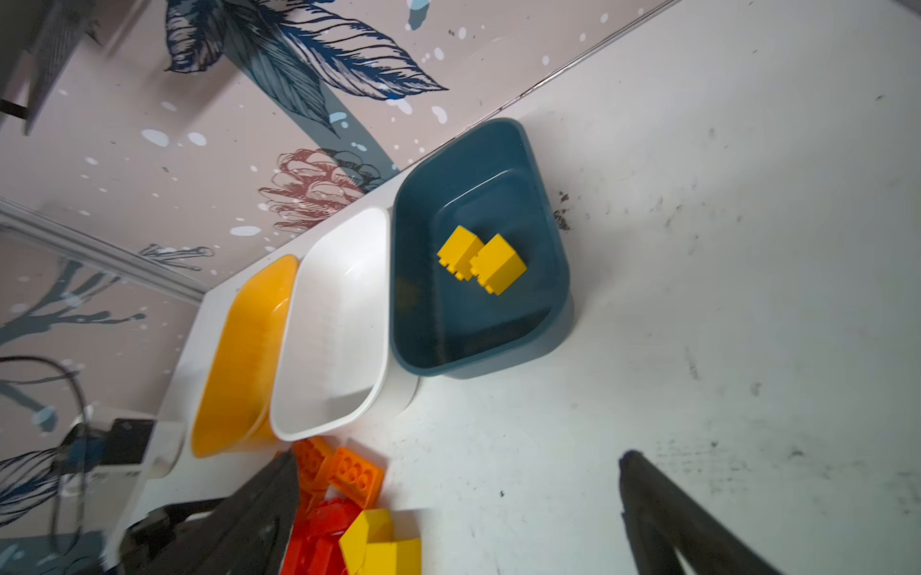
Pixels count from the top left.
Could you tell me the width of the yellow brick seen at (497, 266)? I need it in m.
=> The yellow brick seen at (497, 266): about 0.043 meters.
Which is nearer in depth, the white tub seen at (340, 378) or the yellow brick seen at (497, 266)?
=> The yellow brick is the nearer one.
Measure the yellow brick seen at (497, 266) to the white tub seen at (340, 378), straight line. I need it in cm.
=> approx 23.8 centimeters
